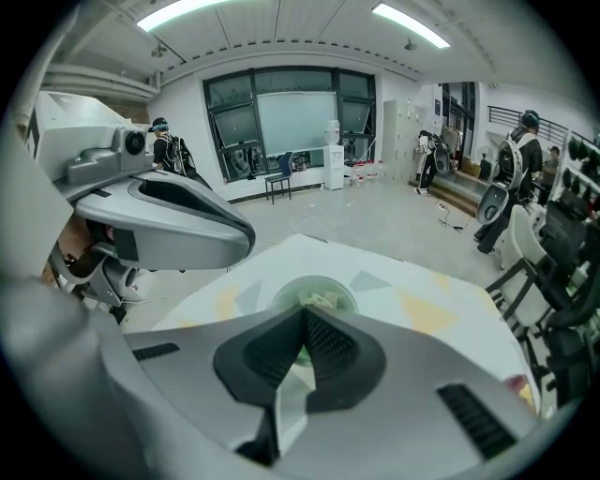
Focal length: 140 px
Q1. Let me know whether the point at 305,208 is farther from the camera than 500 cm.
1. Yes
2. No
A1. 2

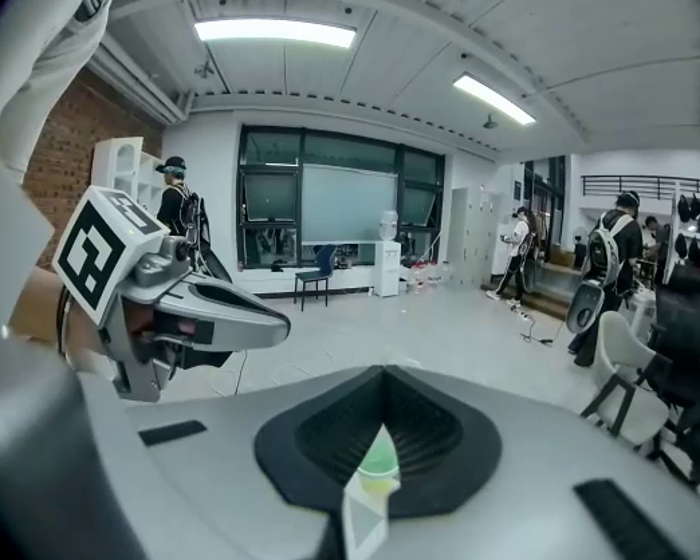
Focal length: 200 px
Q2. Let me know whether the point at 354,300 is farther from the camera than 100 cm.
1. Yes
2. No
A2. 1

